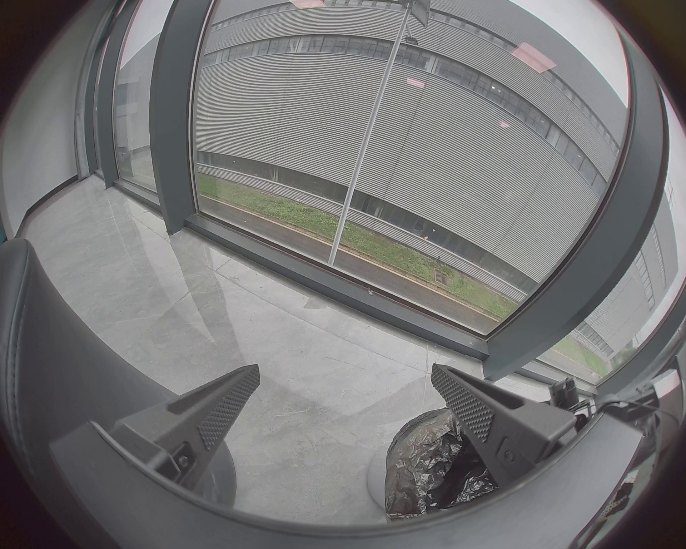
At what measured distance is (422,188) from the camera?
0.41 m

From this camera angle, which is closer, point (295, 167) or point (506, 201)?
point (506, 201)

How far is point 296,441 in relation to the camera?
304mm

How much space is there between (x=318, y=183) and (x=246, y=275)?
1.279 ft

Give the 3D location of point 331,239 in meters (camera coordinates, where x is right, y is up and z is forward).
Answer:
(-0.037, 0.116, 0.587)

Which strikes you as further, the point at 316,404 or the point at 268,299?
the point at 268,299

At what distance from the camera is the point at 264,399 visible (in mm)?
355

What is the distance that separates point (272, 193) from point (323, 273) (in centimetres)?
32.0

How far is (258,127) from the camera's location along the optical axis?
42.5 centimetres

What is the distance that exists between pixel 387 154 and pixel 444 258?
1.055 ft

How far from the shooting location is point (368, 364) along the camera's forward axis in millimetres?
490

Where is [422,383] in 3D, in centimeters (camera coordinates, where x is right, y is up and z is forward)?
(23.6, -32.0, 48.0)

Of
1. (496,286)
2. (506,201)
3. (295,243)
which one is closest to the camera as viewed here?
(506,201)

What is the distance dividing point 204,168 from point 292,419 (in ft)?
2.94

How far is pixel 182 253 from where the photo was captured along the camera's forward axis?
58.4 cm

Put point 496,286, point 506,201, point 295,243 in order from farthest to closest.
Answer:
point 295,243 > point 496,286 > point 506,201

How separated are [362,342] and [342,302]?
0.503ft

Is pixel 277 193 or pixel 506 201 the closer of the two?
pixel 506 201

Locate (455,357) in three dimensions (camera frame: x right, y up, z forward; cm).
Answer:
(40.3, -29.4, 56.9)

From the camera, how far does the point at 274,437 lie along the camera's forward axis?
300 mm

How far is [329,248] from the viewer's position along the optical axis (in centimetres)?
61.1

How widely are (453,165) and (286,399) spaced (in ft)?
2.18

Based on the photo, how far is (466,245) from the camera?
0.45 m
